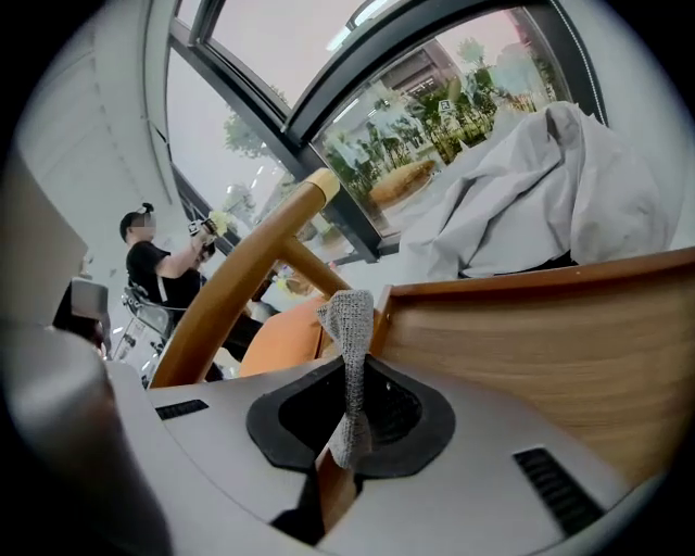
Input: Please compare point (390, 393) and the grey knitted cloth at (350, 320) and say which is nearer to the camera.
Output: point (390, 393)
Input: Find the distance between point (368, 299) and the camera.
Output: 10.0 cm
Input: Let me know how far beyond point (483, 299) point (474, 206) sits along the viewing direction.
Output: 19.9 cm
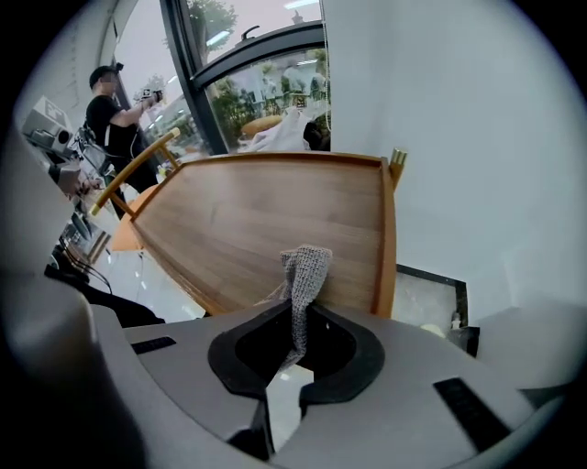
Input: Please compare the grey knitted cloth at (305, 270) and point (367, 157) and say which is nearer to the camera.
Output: the grey knitted cloth at (305, 270)
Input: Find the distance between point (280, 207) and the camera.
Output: 18.9 cm
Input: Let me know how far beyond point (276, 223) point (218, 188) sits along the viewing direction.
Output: 8.0 cm
